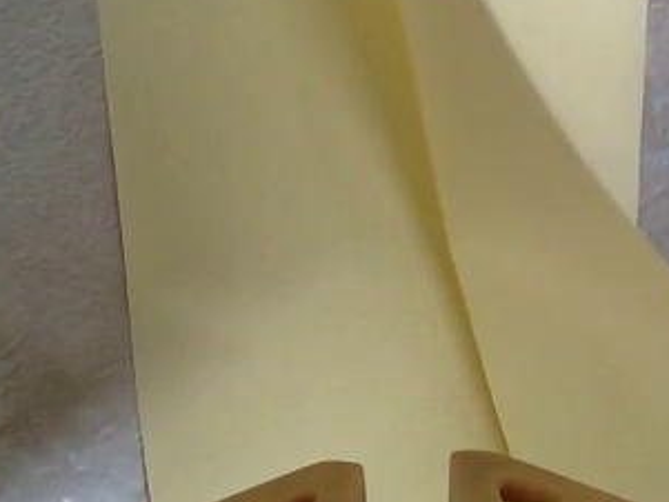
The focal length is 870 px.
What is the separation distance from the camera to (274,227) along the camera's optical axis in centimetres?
11.4

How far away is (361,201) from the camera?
0.398 feet

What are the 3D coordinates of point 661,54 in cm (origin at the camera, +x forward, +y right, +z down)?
(15.8, 6.2, -3.7)

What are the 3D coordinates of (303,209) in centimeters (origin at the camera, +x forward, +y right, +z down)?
(11.6, -0.4, -0.6)

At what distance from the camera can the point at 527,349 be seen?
0.455ft

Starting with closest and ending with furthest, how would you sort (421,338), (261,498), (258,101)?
(261,498) < (258,101) < (421,338)

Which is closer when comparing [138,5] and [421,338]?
[138,5]

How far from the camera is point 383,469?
136 mm

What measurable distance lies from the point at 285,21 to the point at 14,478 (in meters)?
0.06

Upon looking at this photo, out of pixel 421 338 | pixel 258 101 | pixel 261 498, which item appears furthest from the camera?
pixel 421 338

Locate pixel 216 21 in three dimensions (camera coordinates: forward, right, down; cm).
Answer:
(10.2, -1.4, -2.7)

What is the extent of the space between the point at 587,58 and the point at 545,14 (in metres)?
0.01

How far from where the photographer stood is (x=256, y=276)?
11.4 centimetres

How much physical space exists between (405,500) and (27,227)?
0.249 feet

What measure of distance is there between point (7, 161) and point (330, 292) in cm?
4.7

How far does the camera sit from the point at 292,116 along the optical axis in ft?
0.36

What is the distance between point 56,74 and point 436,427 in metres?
0.08

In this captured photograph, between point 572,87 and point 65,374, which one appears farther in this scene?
point 572,87

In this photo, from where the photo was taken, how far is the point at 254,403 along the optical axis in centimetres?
11.8

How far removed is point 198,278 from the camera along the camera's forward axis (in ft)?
0.36

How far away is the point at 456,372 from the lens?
14.0 centimetres

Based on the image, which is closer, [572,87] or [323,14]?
[323,14]
